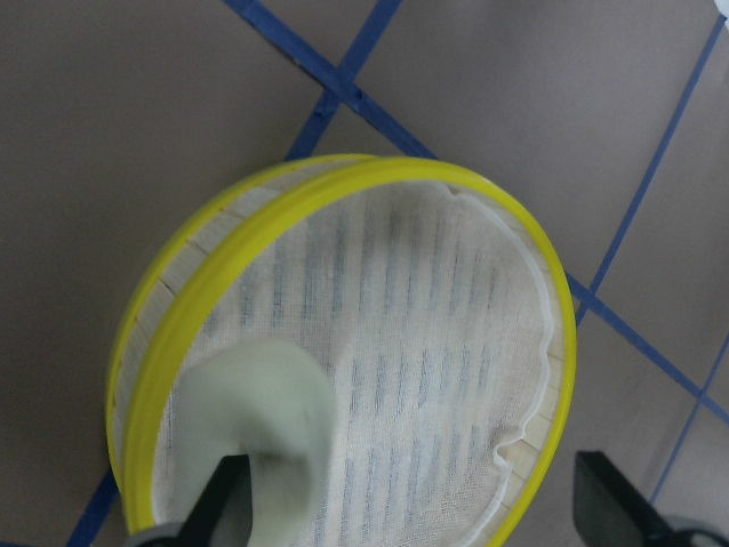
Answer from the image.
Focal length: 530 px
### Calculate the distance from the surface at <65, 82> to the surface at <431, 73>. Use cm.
16.5 centimetres

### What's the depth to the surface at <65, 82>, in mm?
189 millimetres

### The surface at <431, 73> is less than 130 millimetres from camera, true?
nope

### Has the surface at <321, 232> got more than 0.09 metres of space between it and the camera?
yep

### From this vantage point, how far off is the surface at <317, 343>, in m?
0.232 metres

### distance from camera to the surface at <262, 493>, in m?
0.224 metres

